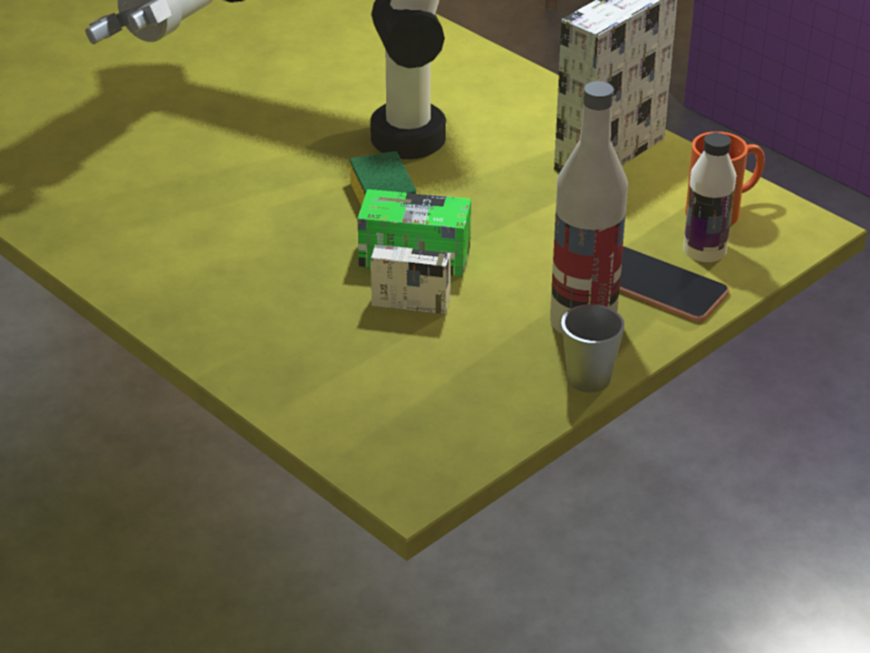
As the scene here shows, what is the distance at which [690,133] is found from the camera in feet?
12.244

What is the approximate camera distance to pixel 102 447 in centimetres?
297.8

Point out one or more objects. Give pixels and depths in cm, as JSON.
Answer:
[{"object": "cup", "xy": [591, 345], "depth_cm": 193.7}]

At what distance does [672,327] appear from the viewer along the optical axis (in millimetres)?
2077

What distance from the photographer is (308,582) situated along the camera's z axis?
2.743 m

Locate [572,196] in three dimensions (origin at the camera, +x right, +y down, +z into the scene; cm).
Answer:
(14.5, -13.8, 195.1)

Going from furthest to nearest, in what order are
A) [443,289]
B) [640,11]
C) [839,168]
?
[839,168] → [640,11] → [443,289]

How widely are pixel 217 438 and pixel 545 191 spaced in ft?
3.042

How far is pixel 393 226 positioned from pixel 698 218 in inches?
13.96

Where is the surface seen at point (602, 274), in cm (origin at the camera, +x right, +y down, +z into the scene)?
(18.2, -5.7, 200.7)

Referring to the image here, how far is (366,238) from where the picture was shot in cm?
214.0

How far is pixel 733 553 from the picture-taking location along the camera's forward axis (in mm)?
2794

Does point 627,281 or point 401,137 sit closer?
point 627,281

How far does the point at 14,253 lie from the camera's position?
2.199 metres

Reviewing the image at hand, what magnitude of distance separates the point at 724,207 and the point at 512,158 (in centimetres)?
33.2

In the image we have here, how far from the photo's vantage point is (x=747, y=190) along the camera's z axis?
2255 millimetres

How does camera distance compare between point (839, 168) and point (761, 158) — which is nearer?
point (761, 158)

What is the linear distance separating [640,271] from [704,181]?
0.421 feet
